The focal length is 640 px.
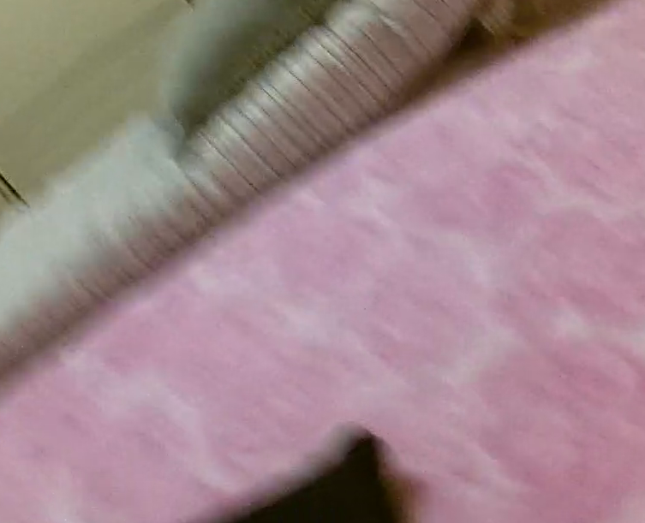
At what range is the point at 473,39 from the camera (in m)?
0.751

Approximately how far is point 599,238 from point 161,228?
1.643 feet

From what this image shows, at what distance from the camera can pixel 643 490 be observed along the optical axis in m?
0.229

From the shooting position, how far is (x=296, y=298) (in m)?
0.531

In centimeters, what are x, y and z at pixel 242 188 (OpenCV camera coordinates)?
(-9.0, -8.5, 72.9)

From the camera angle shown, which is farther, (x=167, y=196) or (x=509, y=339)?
(x=167, y=196)

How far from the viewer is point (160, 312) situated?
66.3 cm

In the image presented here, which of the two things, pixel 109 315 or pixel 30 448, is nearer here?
pixel 30 448

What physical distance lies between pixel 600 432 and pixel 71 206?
2.681ft

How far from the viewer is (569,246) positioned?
0.394 m

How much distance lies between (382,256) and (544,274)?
153 mm

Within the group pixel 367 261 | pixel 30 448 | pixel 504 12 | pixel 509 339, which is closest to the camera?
pixel 509 339

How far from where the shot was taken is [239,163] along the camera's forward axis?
0.718 meters

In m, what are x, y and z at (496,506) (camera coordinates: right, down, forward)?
(0.081, 0.107, 0.266)

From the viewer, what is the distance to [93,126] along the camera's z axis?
2122mm

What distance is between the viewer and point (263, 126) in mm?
712

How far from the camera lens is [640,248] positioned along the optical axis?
0.353 m

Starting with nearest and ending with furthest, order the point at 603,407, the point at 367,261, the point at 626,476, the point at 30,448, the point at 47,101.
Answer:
the point at 626,476 < the point at 603,407 < the point at 367,261 < the point at 30,448 < the point at 47,101

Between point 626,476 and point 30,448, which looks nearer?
point 626,476

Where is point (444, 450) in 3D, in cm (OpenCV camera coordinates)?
(6.5, 9.6, 31.5)

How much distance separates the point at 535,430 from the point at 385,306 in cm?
18.0

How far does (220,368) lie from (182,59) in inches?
18.12
